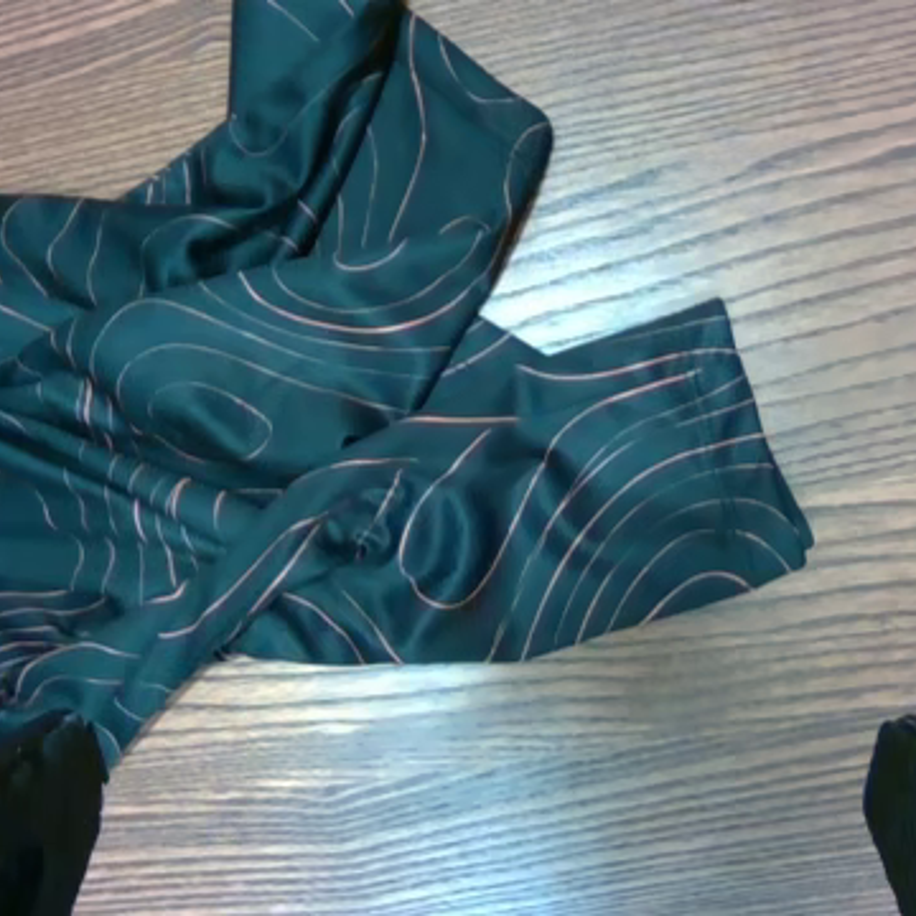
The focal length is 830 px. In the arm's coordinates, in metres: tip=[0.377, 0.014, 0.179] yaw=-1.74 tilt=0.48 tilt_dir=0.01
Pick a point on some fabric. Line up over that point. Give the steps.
Fabric: pixel (103, 441)
Where the gripper would land: (536, 584)
Error right in the image ≈ -0.157 m
Error up in the image ≈ 0.047 m
Image right, in the arm's axes = (cos(yaw), sin(yaw)) = (cos(-1.74), sin(-1.74)) = (-0.168, -0.986)
Image up, in the arm's axes = (-sin(yaw), cos(yaw)) = (0.986, -0.168)
Move = error right · image right + error up · image up = -0.157 · (-0.168, -0.986) + 0.047 · (0.986, -0.168) = (0.073, 0.147) m
Goal = tip + move = (0.377, 0.014) + (0.073, 0.147) = (0.450, 0.161) m
Length of the move = √(0.073² + 0.147²) = 0.164 m
Lined up to begin with (within 0.02 m)? 0.164 ≥ 0.02, so no
